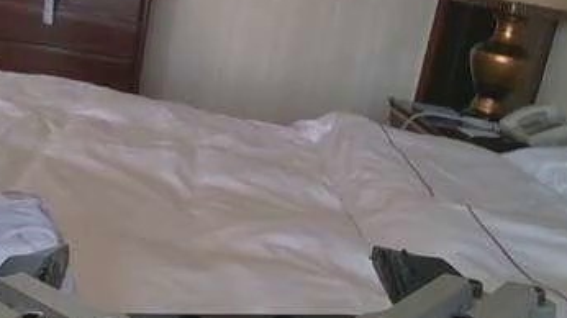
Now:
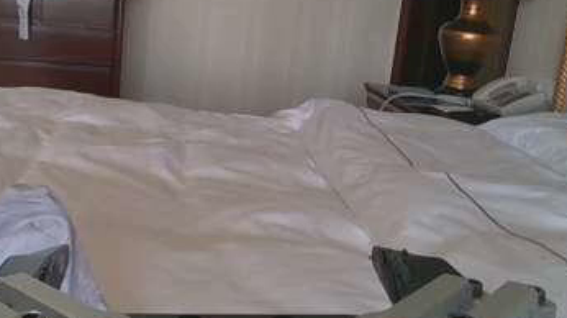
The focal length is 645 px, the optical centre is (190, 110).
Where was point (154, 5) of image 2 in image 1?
[181, 1]
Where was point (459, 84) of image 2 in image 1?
[487, 108]
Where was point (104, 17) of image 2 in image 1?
[129, 8]
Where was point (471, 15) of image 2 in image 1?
[505, 37]
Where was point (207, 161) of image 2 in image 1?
[218, 170]
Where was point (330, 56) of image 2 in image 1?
[355, 66]
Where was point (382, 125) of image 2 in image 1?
[403, 146]
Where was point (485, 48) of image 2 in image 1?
[517, 73]
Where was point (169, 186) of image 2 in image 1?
[176, 193]
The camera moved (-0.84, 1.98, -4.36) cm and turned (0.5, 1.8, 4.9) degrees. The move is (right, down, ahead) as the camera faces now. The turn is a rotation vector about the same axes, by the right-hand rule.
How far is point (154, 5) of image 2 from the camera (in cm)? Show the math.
Match in image 1: (181, 1)
Lens distortion: small
Without the rotation = (181, 1) rotated by (-0.5, -1.8, -4.9) degrees = (152, 9)
Disparity in y = 9 - 5 = 4 px, too small to triangulate
Depth by eye: about 367.0 cm
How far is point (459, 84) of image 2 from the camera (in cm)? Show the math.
Match in image 1: (487, 108)
Lens distortion: small
Without the rotation = (487, 108) rotated by (-0.5, -1.8, -4.9) degrees = (462, 89)
Disparity in y = 89 - 84 = 5 px, too small to triangulate
Depth by eye: about 246.2 cm
